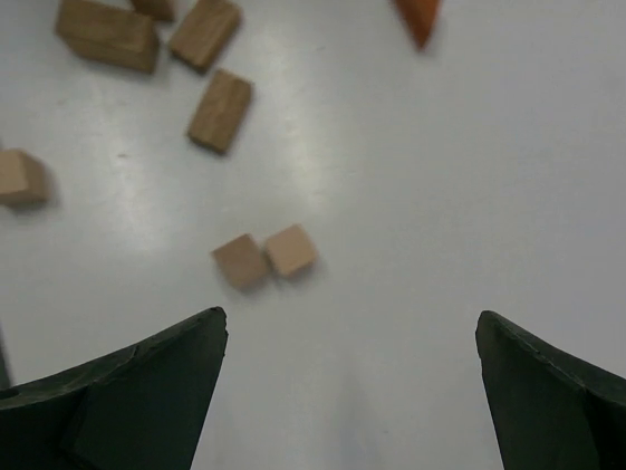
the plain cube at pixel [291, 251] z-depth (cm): 32.7
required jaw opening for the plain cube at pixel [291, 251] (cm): 3.3
